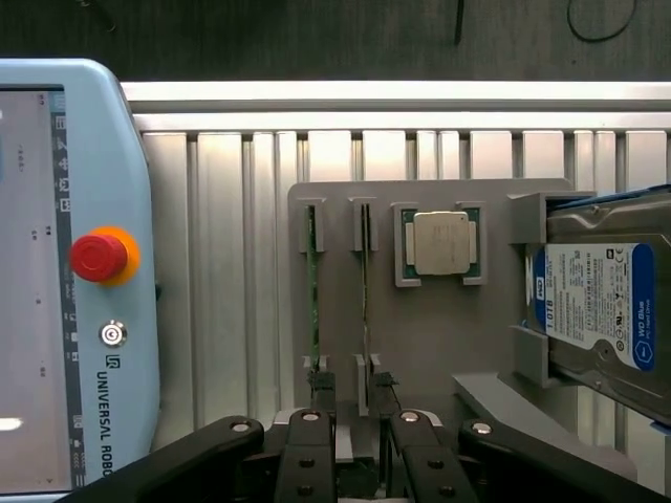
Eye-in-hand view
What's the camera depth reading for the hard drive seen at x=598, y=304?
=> around 217 millimeters
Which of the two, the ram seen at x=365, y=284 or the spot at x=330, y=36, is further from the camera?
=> the spot at x=330, y=36
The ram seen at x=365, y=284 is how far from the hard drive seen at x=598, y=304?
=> around 138 millimeters
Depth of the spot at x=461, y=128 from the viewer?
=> around 305 millimeters
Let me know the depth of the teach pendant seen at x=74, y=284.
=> around 260 millimeters
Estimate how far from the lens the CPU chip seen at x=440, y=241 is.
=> around 283 millimeters
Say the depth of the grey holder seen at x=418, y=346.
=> around 298 millimeters
